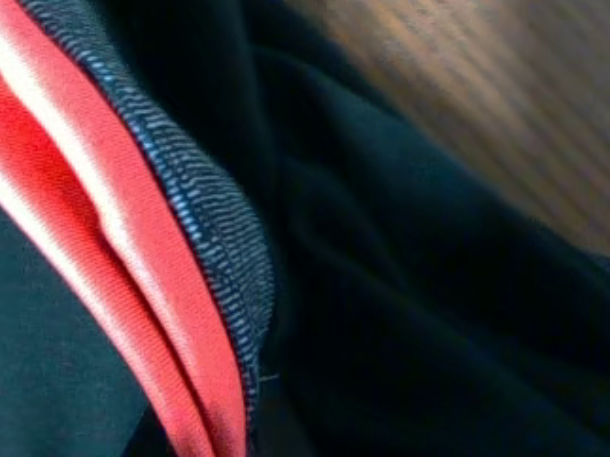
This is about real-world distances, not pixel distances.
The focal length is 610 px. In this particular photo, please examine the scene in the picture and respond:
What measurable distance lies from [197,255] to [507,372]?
0.109 metres

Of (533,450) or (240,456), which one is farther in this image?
(533,450)

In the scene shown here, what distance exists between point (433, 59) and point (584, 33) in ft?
0.133

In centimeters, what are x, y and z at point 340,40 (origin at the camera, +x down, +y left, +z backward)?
(-4.9, -0.9, -16.1)

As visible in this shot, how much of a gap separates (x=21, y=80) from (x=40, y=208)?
0.051 ft

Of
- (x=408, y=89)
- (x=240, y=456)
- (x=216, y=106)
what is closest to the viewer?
(x=240, y=456)

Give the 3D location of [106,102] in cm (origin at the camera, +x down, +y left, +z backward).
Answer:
(-1.5, 2.4, -7.0)

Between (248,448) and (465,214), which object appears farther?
(465,214)

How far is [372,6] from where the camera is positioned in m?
0.162

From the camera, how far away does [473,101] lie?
0.166m

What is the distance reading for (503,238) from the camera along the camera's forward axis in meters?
0.160

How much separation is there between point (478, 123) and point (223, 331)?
0.115m

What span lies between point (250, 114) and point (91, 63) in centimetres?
7.4

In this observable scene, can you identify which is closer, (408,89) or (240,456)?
(240,456)

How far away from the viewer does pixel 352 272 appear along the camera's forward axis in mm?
149

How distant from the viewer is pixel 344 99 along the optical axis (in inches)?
6.02

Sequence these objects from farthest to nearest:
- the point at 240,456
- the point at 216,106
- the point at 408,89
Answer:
the point at 408,89 > the point at 216,106 > the point at 240,456

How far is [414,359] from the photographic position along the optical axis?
15.1 centimetres

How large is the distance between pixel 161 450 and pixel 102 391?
8.4cm

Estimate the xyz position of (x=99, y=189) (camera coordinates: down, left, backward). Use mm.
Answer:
(-4, 24, -69)

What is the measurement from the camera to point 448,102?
6.49 inches

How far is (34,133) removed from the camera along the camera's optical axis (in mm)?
72

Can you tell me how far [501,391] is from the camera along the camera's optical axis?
15.4 cm
